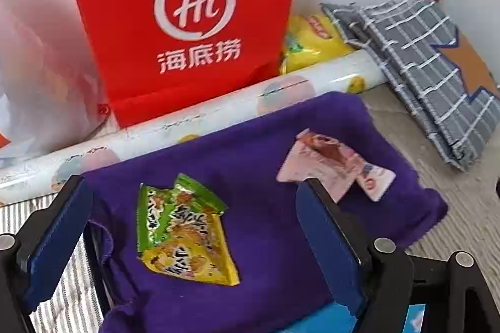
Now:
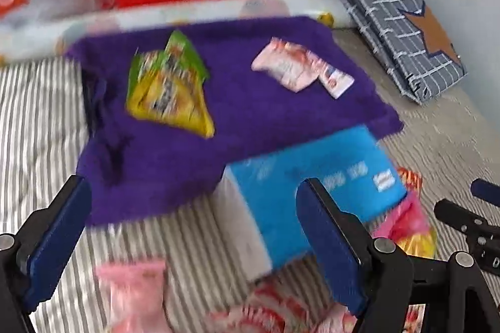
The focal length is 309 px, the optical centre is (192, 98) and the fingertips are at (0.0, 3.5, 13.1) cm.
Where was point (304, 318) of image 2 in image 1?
out of view
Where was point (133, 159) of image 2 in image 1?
[154, 320]
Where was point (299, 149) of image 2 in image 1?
[331, 309]
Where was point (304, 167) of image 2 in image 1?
[337, 332]
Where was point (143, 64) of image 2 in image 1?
[150, 211]
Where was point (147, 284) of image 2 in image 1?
out of view
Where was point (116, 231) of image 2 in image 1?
out of view
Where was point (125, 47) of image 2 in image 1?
[128, 179]
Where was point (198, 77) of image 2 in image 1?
[216, 213]
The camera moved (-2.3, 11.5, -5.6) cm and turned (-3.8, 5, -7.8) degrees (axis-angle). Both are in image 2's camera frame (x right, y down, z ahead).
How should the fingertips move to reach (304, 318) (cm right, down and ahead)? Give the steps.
Same point in image 1: out of view, so can't triangulate
Estimated depth ≈ 18.2 cm
Right of the camera ≈ 8.6 cm
Down from the camera ≈ 16.9 cm
From the fingertips = (right, down, depth) − fingertips = (8.6, 16.9, 18.2) − (0.0, 3.5, 13.1) = (8.6, 13.4, 5.1) cm
Between the fingers? no
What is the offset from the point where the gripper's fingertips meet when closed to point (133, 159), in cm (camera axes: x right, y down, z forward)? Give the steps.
Same point in image 1: (154, 320)
Lens distortion: too large to triangulate
Estimated depth ≈ 28.1 cm
Right of the camera ≈ -5.5 cm
Down from the camera ≈ 5.7 cm
From the fingertips = (right, down, depth) − fingertips = (-5.5, 5.7, 28.1) − (0.0, 3.5, 13.1) = (-5.5, 2.2, 15.0) cm
Between the fingers? no
